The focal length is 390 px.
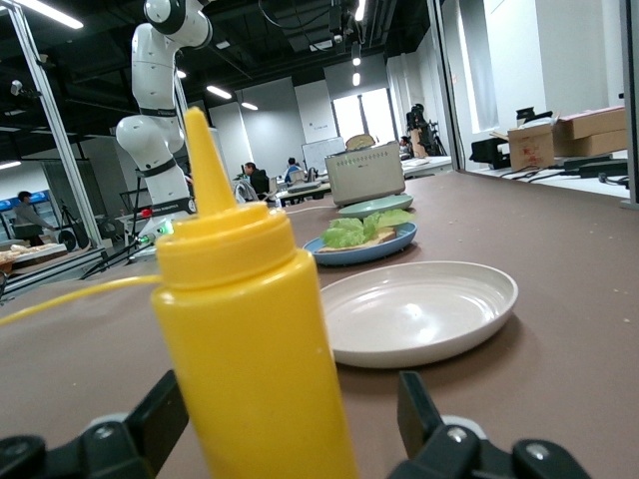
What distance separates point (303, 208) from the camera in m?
1.559

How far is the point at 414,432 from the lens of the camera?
12.2 centimetres

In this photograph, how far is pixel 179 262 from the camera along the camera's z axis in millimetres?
92

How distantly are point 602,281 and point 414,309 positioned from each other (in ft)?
0.570

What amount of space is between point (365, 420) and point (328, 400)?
147 mm

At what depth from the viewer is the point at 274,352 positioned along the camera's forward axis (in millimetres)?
95

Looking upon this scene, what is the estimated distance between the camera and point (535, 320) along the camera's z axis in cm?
31.2

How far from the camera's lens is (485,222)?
0.682 meters

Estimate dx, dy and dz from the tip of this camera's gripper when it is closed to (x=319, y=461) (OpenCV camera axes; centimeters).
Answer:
(1.0, 0.1, -5.8)

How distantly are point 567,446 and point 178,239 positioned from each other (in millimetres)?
208

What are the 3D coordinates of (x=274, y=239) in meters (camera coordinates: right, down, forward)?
(-0.012, -0.001, 0.097)

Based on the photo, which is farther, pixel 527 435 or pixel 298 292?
pixel 527 435

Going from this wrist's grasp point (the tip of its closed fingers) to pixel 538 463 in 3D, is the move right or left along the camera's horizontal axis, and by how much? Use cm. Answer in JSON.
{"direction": "right", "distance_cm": 6.3}

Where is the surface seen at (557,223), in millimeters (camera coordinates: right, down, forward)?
(354, -27, 576)

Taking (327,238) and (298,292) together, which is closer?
(298,292)

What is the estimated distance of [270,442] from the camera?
98mm

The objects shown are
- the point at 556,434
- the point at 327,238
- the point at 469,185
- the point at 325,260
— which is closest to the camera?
the point at 556,434

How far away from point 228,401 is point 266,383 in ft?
0.035

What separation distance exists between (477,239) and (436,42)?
1.322 m

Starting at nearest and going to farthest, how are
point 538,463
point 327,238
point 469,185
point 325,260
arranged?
point 538,463 → point 325,260 → point 327,238 → point 469,185

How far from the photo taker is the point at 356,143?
1.339 meters

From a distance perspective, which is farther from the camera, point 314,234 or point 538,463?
point 314,234

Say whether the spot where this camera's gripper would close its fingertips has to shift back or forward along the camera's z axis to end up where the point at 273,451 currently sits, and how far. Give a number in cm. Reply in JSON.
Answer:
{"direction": "back", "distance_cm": 6.5}

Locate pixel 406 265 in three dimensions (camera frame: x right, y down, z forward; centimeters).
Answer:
(9.7, 2.8, 44.3)

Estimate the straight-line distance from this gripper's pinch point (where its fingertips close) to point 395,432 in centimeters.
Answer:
9.5

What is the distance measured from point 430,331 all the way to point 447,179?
1.260 m

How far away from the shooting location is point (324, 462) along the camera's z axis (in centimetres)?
10.7
